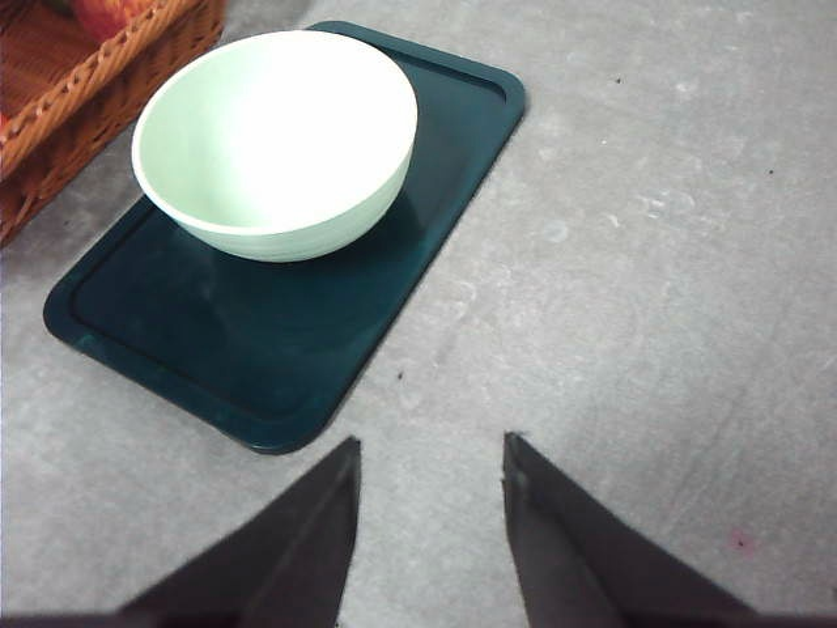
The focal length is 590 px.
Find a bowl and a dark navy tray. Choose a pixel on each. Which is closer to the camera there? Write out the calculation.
Bowl: pixel (271, 147), depth ≈ 32.6 cm
Dark navy tray: pixel (256, 346), depth ≈ 28.5 cm
Depths: 28.5 < 32.6
Answer: dark navy tray
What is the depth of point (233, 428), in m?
0.26
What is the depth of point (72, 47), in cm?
38.5
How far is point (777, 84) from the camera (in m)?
0.37
